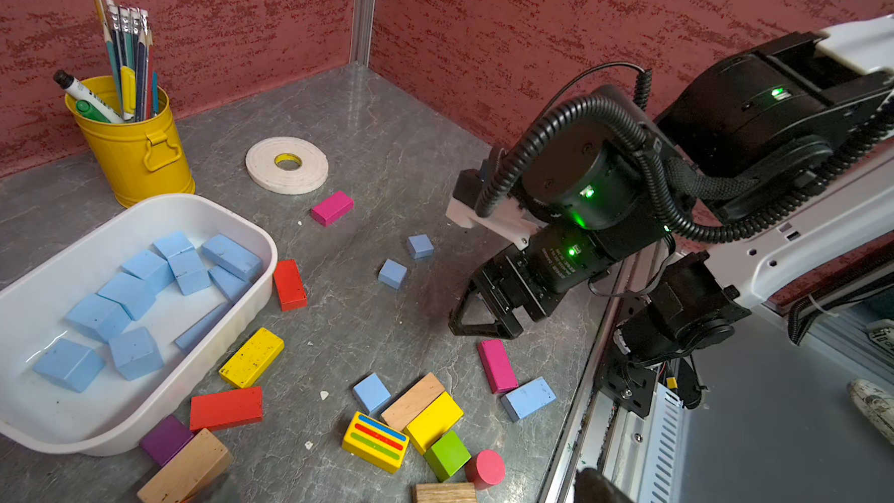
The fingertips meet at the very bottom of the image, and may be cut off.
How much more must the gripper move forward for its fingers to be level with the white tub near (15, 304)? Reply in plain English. Around 19.2 centimeters forward.
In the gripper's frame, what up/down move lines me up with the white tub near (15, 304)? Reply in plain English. The gripper should go 4.9 centimeters down.
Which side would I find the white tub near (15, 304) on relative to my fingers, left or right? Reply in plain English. Left, I think.
